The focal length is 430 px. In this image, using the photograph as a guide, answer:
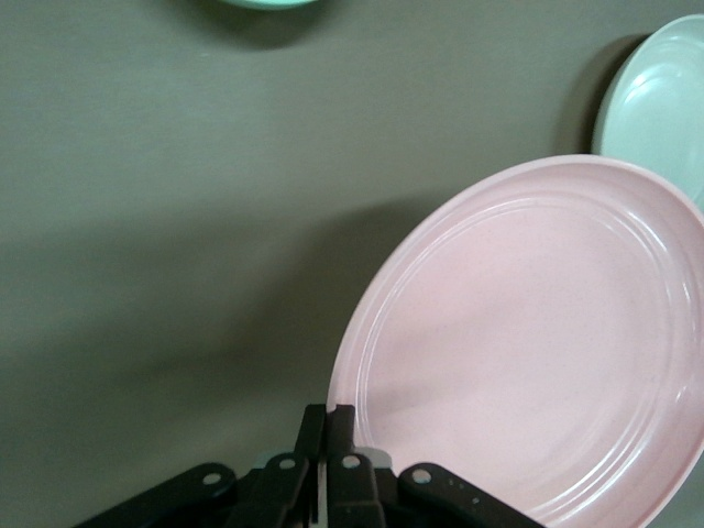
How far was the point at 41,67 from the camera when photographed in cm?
21.4

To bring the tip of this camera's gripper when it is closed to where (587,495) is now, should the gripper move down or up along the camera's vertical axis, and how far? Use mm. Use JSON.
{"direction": "down", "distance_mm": 46}

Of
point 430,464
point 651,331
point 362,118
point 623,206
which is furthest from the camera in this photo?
point 362,118

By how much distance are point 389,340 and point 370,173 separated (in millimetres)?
159

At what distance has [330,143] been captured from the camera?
0.28 m

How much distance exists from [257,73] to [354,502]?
237 millimetres

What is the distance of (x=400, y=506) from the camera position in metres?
0.11

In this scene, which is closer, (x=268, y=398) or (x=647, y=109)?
(x=268, y=398)

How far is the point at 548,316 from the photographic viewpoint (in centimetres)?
18.5

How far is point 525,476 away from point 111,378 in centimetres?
23.8

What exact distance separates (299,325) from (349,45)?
18.4 cm

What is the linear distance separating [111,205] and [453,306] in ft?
0.64

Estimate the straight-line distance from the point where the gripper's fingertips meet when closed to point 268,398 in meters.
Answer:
0.14

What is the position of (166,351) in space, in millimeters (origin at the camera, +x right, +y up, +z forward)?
(-118, -52, 265)

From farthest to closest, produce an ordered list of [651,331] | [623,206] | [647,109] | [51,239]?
1. [647,109]
2. [51,239]
3. [651,331]
4. [623,206]

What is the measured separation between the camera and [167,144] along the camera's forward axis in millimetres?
241

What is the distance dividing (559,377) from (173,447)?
0.783 ft

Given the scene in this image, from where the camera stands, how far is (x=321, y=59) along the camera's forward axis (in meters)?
0.26

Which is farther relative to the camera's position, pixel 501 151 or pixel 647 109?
pixel 647 109

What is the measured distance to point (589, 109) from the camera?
347 mm

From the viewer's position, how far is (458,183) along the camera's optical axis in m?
0.32

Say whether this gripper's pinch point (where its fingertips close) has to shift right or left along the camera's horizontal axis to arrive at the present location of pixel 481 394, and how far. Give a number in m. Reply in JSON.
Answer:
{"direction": "right", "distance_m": 0.065}

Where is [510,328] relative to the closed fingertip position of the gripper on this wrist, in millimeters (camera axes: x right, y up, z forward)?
(76, 37, 16)

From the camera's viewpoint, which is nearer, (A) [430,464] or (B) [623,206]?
(A) [430,464]

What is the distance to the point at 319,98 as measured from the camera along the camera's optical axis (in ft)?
0.88

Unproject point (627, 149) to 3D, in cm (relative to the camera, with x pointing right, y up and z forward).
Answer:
(23.2, 10.2, 36.0)

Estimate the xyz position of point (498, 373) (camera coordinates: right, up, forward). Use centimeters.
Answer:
(6.3, -4.6, 18.6)
